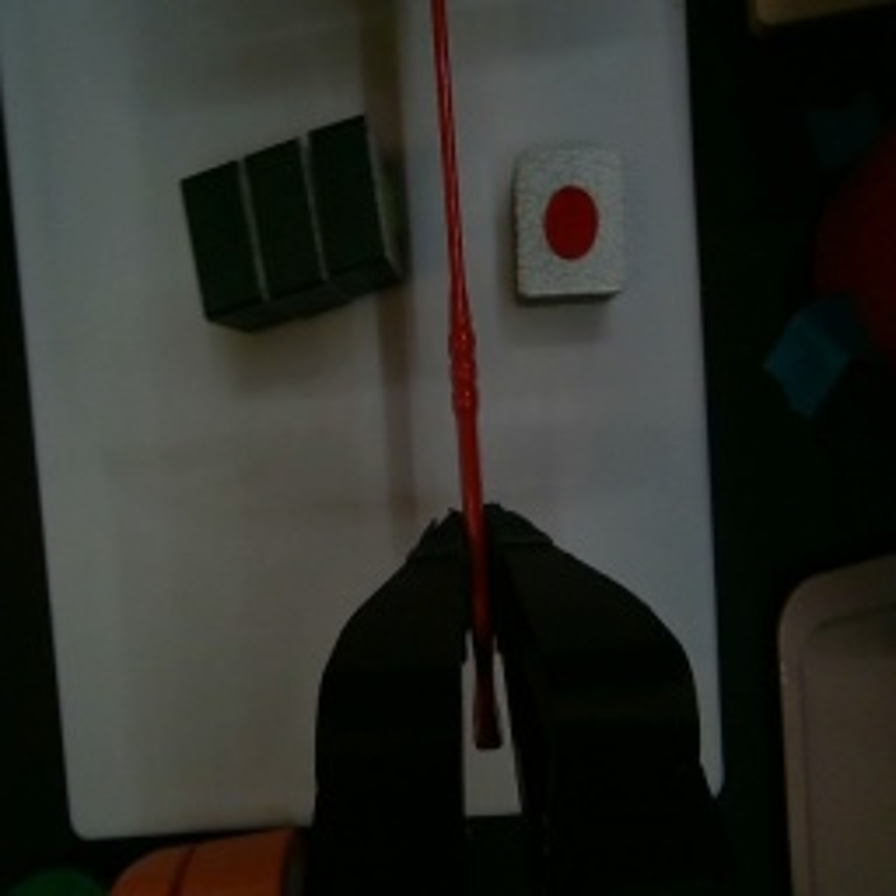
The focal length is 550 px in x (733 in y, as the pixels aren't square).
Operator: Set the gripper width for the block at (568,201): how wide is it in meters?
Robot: 0.03 meters
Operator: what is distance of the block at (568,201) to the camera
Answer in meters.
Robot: 0.18 meters
